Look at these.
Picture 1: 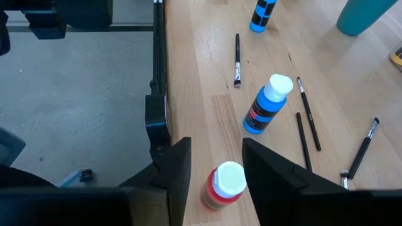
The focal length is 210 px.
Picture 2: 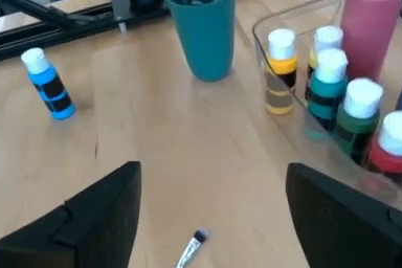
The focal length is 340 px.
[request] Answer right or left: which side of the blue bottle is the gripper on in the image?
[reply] Right.
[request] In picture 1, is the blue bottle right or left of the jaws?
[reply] Right.
